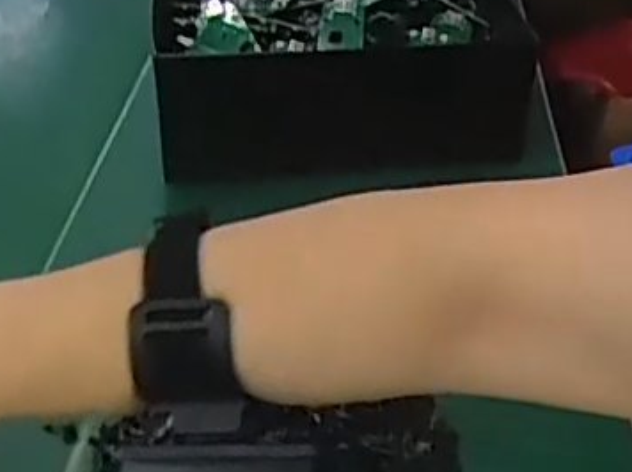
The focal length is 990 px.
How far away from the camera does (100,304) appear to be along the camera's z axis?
0.339 meters

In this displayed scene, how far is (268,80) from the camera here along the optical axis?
0.564 m

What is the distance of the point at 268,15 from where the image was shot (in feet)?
2.096

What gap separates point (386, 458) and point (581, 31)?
1014mm

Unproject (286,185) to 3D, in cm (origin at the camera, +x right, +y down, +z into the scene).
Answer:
(-1.8, -3.1, 60.7)

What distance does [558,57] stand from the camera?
1.357 metres

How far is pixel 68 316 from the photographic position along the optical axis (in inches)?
13.35

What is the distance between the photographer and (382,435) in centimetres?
42.8

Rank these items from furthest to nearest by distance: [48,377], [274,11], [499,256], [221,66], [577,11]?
[577,11] > [274,11] > [221,66] > [48,377] > [499,256]

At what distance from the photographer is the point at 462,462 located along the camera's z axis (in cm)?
42.4

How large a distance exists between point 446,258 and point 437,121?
0.914 feet

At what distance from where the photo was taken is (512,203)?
12.51 inches

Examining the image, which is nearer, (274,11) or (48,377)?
(48,377)

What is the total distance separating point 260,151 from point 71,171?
3.236 feet

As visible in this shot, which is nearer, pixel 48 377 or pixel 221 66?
pixel 48 377

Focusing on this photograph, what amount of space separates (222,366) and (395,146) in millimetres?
286

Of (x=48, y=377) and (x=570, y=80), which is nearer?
(x=48, y=377)

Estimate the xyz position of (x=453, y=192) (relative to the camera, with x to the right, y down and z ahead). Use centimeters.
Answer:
(4.7, -1.5, 33.3)

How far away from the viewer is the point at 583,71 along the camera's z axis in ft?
4.499

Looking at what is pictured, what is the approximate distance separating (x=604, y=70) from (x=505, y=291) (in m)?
1.137

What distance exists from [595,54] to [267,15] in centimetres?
82.3

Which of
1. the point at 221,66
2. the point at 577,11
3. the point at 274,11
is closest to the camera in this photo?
the point at 221,66

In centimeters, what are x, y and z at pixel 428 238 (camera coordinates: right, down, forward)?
(3.7, 0.1, 32.2)
